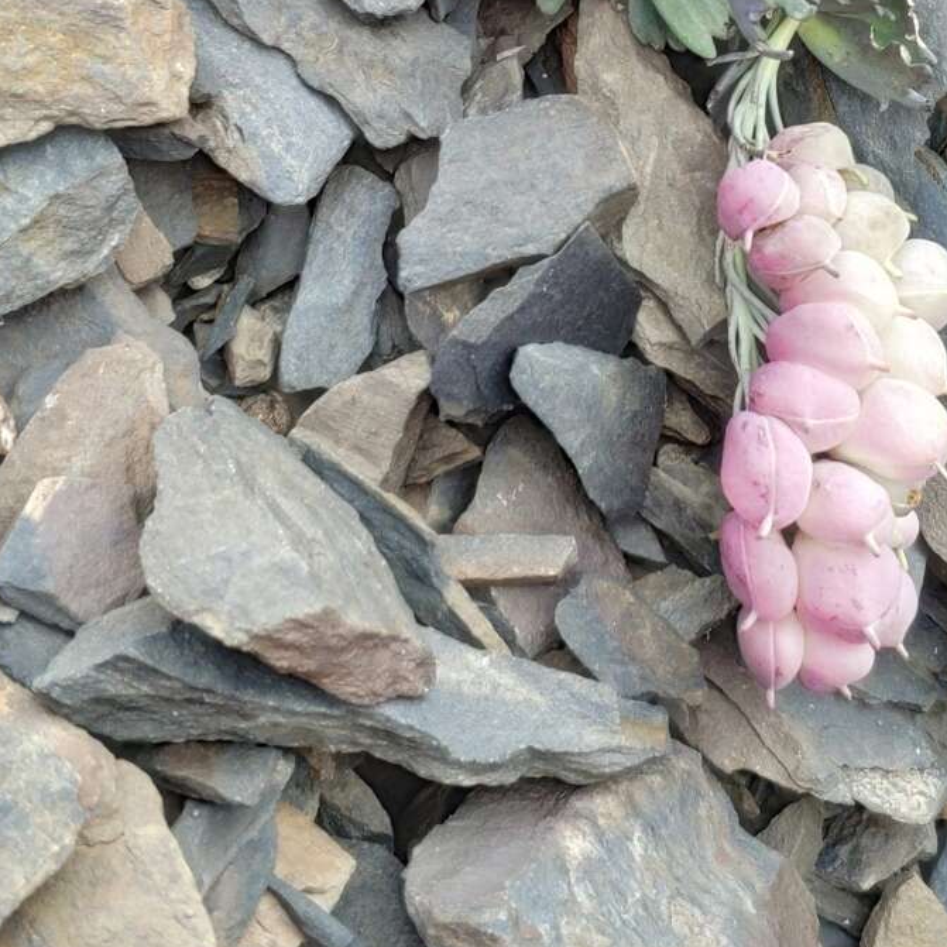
### What is the distance between the camera and the slate rock near 301,716 in cm? Say it as you would aloud.
thirty-seven centimetres

### What is the longest dimension of the slate rock near 301,716 in cm? Say it as you would aloud.
nine centimetres

